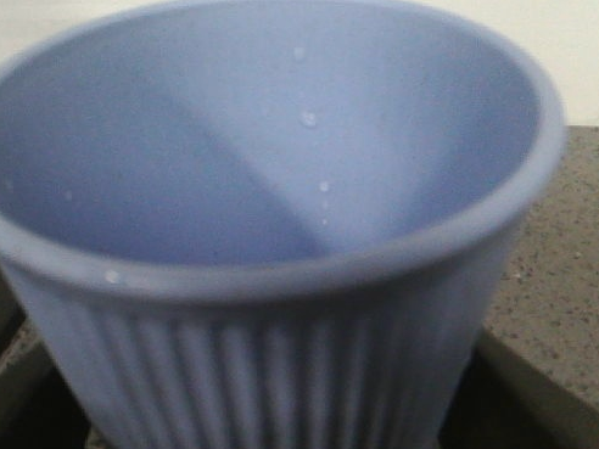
From the viewpoint of this photo, the point at x=435, y=91 is 0.097 meters away.
From the viewpoint of this photo, the point at x=508, y=381 is 0.091 meters away.
From the viewpoint of this photo, the point at x=180, y=108 is 0.110 meters away.
From the viewpoint of this photo, the point at x=536, y=209 is 0.241 meters away.
From the viewpoint of this photo, the point at x=17, y=318 is 0.193 meters away.
From the viewpoint of this photo, the point at x=94, y=72 is 0.099 meters away.
The distance from the point at x=457, y=73 to the point at x=94, y=72 is 0.060 meters.
